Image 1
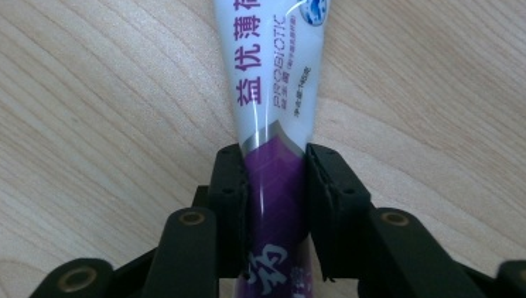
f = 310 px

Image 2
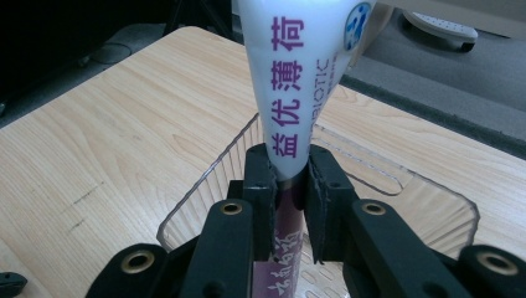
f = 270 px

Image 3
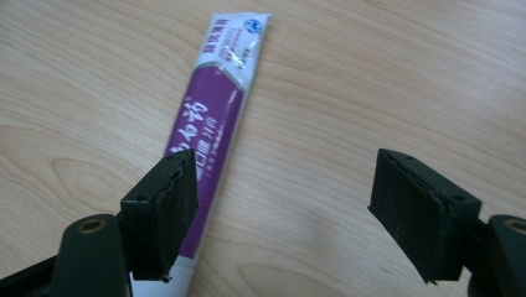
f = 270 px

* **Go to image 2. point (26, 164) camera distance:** 26.5 cm
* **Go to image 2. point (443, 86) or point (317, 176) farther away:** point (443, 86)
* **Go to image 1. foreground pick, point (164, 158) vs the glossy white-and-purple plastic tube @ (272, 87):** the glossy white-and-purple plastic tube @ (272, 87)
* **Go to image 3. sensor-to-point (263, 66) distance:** 19.1 cm
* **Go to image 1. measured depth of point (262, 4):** 8.6 cm
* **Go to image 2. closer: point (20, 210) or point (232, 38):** point (20, 210)
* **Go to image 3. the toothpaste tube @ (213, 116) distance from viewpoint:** 15.0 cm
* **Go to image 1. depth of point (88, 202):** 11.0 cm
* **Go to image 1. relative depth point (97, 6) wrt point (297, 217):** 2.7 cm
